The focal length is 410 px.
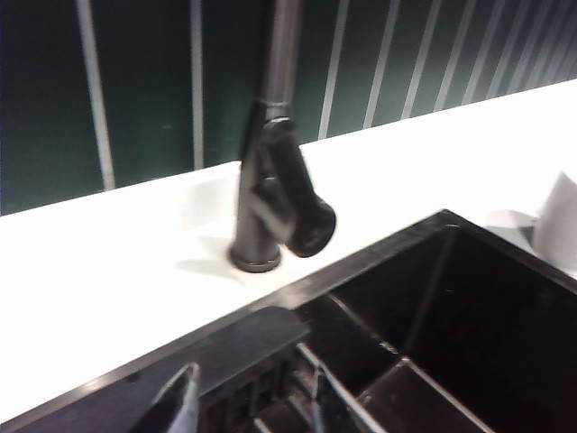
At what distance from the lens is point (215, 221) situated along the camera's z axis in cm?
39.6

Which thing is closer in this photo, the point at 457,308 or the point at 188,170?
the point at 188,170

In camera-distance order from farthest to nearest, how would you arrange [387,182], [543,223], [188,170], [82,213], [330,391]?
[387,182]
[543,223]
[188,170]
[82,213]
[330,391]

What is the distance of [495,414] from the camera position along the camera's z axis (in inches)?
18.12

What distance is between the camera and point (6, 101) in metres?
0.251

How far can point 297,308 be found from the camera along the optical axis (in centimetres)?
31.6

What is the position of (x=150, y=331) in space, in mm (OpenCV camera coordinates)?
(-102, 79, 285)

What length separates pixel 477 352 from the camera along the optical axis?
457 mm

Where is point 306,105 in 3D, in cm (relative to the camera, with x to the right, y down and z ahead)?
(1.0, -11.6, 42.0)

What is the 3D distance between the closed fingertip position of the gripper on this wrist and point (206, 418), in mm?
195

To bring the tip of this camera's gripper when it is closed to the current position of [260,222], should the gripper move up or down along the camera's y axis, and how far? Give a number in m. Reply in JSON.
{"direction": "up", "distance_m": 0.034}

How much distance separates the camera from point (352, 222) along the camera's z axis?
43.6cm

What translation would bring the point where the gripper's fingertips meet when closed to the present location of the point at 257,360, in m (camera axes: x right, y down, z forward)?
(-0.016, 0.056, 0.174)

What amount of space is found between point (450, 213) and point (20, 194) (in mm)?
404

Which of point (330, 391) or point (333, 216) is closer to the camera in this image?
point (330, 391)

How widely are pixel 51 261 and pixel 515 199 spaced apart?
1.678 feet

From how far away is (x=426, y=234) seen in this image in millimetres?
422

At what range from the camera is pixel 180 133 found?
341 millimetres

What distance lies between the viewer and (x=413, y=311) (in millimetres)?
487

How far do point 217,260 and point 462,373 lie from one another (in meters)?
0.324

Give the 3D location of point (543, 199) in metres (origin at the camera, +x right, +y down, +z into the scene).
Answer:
(0.318, -0.023, 0.530)

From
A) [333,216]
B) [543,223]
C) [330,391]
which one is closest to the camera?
[330,391]

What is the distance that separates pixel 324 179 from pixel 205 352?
267mm

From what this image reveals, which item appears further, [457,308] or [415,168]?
[415,168]

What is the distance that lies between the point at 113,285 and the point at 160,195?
8.0 centimetres

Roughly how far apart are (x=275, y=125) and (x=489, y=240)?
30.3 cm

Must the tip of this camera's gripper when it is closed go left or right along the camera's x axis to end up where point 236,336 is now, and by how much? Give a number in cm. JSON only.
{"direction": "left", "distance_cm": 3.2}
